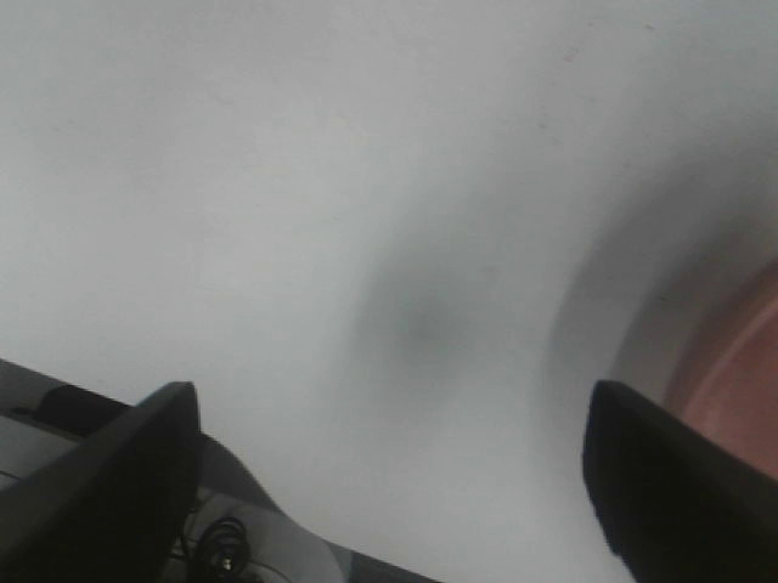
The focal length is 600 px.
### Quick one: fingertip distance to the pink plate @ (736, 366)?
about 139 millimetres

